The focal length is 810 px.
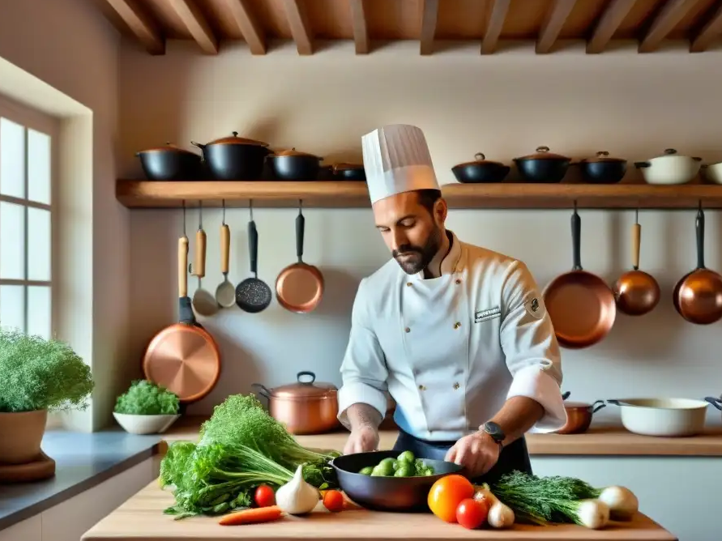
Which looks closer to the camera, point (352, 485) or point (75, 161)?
point (352, 485)

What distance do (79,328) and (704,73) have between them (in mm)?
2875

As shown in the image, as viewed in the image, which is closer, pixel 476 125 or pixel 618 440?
pixel 618 440

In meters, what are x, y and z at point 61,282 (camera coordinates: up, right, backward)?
(-0.05, -1.18, -3.23)

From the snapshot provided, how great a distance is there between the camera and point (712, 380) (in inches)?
138

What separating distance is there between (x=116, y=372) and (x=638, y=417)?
214cm

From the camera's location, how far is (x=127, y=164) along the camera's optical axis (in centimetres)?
359

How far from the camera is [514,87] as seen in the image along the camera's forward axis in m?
3.58

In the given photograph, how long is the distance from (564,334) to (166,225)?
181cm

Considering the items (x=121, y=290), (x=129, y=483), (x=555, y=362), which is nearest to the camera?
(x=555, y=362)

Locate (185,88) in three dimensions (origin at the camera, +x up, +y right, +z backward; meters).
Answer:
(0.81, -0.78, -3.63)

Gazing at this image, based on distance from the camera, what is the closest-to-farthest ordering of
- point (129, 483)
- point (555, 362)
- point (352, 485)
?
point (352, 485)
point (555, 362)
point (129, 483)

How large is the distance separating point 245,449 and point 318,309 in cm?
187

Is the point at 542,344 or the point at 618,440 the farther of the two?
the point at 618,440

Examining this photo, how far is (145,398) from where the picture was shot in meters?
3.23

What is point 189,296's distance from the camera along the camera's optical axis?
11.8 feet

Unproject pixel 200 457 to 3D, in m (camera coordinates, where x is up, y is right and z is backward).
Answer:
(-0.38, -0.33, -1.65)

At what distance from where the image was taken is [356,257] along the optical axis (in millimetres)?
3589

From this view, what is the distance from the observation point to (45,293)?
10.3 ft

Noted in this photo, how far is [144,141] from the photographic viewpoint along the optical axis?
11.8 feet

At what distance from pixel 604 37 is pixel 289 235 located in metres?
1.58

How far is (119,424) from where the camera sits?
3.38m

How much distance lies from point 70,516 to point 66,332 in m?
1.03
